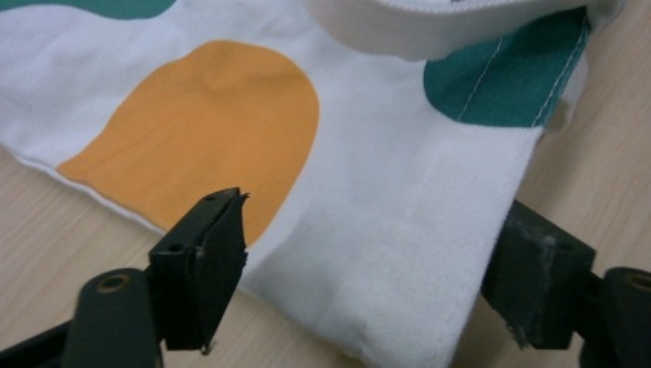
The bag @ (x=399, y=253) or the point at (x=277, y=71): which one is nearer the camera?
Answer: bag @ (x=399, y=253)
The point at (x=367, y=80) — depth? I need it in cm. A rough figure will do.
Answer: 15
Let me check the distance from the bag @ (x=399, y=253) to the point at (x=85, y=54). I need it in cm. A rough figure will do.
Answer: 21
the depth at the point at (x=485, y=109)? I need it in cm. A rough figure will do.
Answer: 12
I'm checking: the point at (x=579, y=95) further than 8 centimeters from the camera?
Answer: Yep
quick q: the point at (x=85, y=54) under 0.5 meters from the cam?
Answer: Yep
